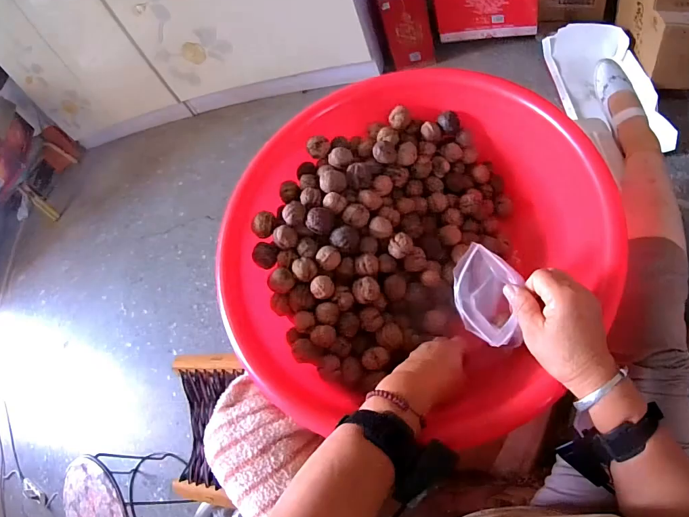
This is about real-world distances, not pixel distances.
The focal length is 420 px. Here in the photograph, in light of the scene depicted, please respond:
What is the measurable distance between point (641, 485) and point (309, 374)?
1.290 ft

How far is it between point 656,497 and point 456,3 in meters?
1.303

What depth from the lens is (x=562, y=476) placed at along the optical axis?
1.369ft

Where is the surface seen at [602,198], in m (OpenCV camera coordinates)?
(0.305, -0.075, 0.427)

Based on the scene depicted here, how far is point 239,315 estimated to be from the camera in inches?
20.40

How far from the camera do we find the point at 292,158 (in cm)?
64.2

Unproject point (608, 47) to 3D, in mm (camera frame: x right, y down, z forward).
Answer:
(827, -716, 1042)

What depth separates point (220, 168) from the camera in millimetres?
1402

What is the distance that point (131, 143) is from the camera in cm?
180.7

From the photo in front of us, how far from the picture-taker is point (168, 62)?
1294 mm

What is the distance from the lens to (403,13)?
1.103 metres

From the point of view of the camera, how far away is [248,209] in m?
0.596

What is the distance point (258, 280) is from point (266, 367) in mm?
137

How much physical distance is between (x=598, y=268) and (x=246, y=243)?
0.459 m

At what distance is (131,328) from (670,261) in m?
1.467

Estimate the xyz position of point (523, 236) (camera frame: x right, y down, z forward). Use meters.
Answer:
(0.276, -0.035, 0.605)

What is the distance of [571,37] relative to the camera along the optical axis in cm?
108.8

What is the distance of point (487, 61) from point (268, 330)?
118.7 cm
